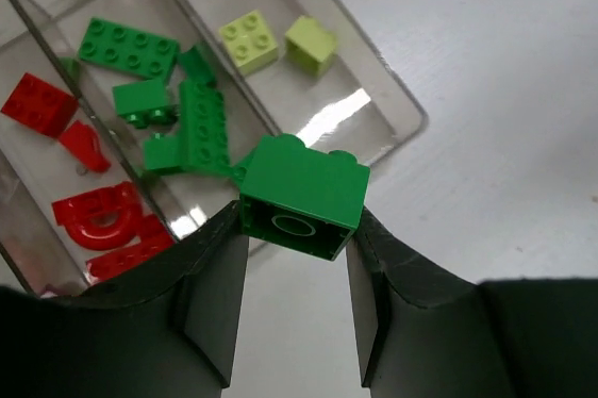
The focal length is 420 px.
**To move the green brick located at (144,102) farther from the frame's centre, would a right or left pan of the camera help?**
right

**To put a marker next to the small green lego located at (250,44) on the side farthest from the green brick located at (144,102), should it go on the right or left of the small green lego located at (250,44) in the photo?**
right

